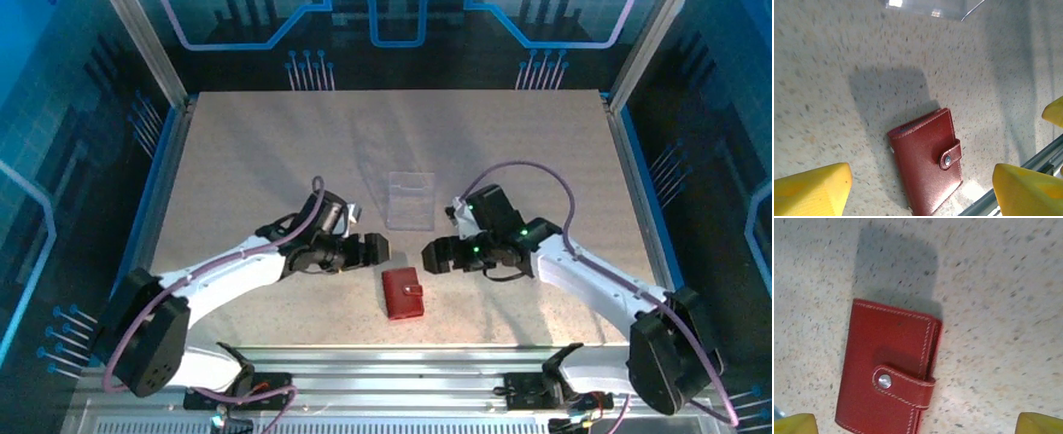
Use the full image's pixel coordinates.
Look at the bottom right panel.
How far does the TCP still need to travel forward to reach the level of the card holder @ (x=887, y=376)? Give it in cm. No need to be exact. 8 centimetres forward.
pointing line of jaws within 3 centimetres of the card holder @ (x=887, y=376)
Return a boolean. false
